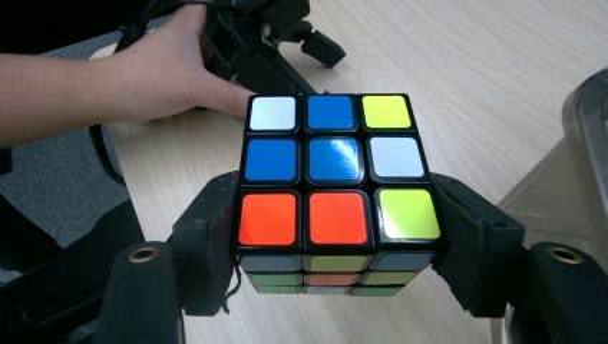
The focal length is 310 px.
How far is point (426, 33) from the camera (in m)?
0.343
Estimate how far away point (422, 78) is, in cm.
31.4
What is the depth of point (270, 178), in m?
0.089
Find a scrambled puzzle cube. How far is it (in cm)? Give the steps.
Position in the image: (337, 178)
Edge pixels: (238, 195), (433, 195)
Apparent size = 433 − 238 = 195 px
Actual size ≈ 5.4 cm
Depth = focal length × actual size / apparent size = 310 × 5.4 / 195 = 8.6 cm
